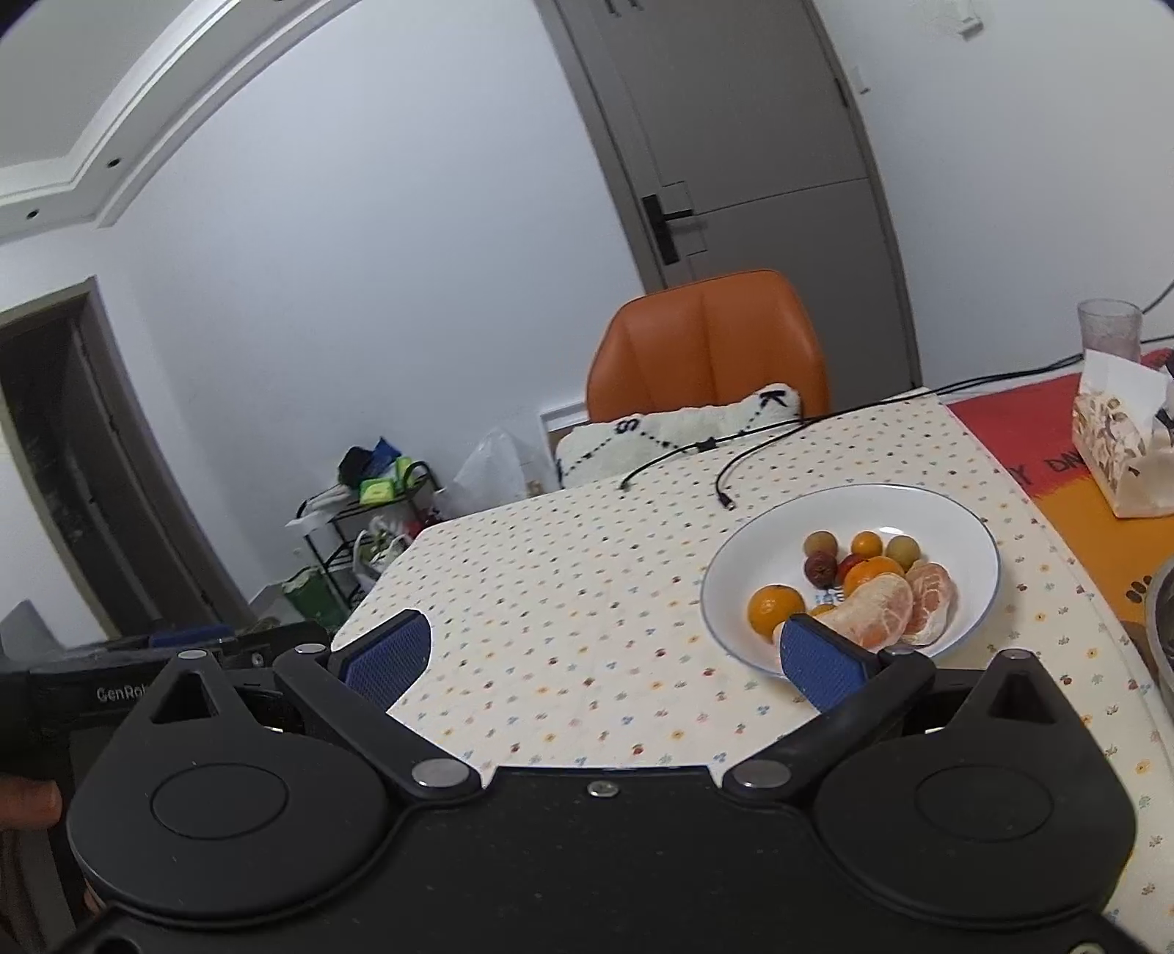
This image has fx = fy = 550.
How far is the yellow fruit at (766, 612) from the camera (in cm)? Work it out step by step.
Actual size ≈ 3.6 cm
Edge pixels: (751, 626), (794, 589)
Size in the image = √((794 − 751)² + (626 − 589)²) = 57 px
Depth = focal length × actual size / size in the image = 550 × 3.6 / 57 = 34.7 cm
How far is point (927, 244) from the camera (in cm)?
127.9
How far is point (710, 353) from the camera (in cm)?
100.2
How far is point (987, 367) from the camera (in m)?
1.165
